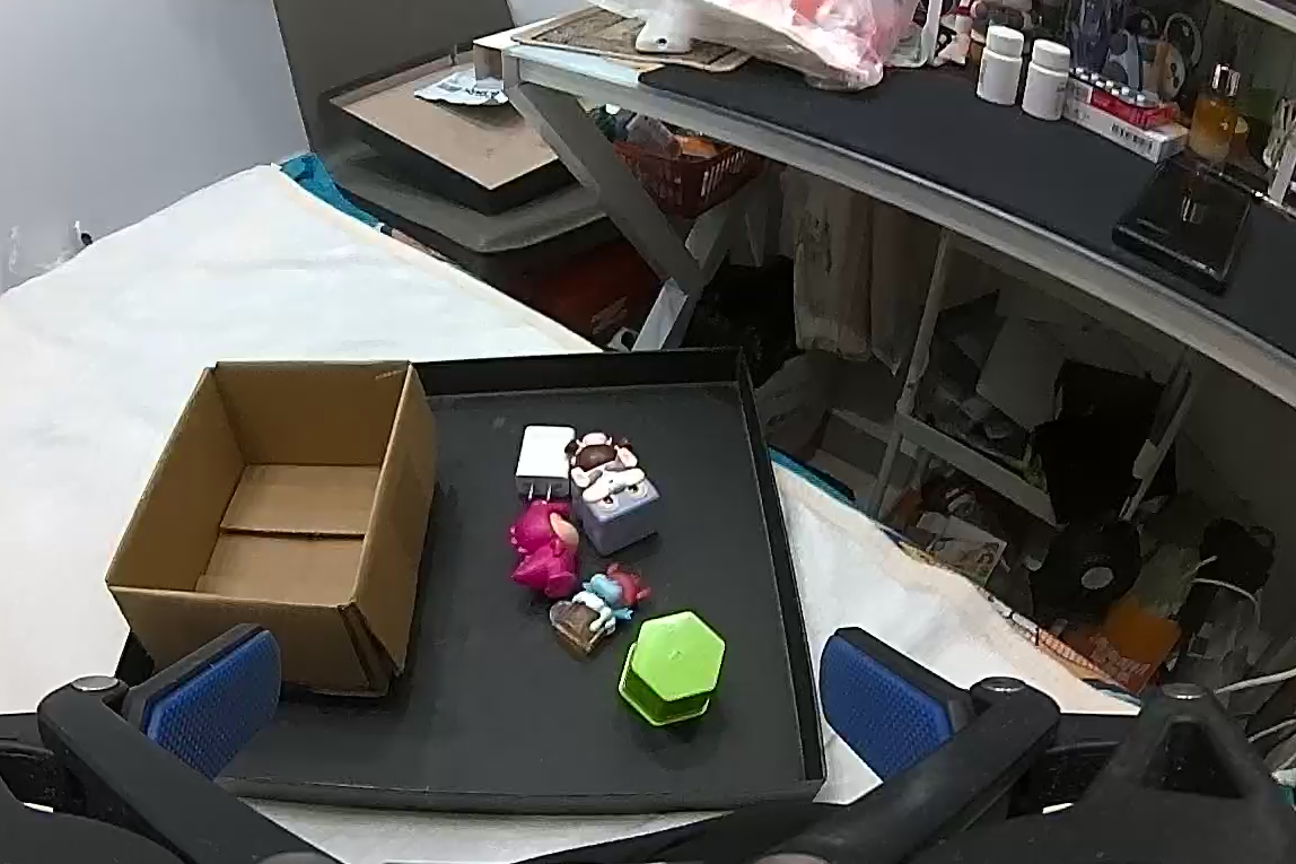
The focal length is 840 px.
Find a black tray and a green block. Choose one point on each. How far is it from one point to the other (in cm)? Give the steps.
Black tray: pixel (495, 716), depth: about 44.7 cm
Green block: pixel (676, 654), depth: about 41.1 cm
Gap in the image plane: about 10.5 cm
Depth gap = 44.7 - 41.1 = 3.6 cm
Total distance = sqrt(gap in the image plane^2 + depth gap^2) = sqrt(10.5^2 + 3.6^2) = 11.1 cm
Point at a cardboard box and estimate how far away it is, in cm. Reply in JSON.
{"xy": [281, 512], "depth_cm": 55.6}
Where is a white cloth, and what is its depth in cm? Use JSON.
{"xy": [49, 400], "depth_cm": 69.0}
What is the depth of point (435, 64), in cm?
112.1
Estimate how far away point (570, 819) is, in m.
0.398
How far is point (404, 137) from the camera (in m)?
0.996
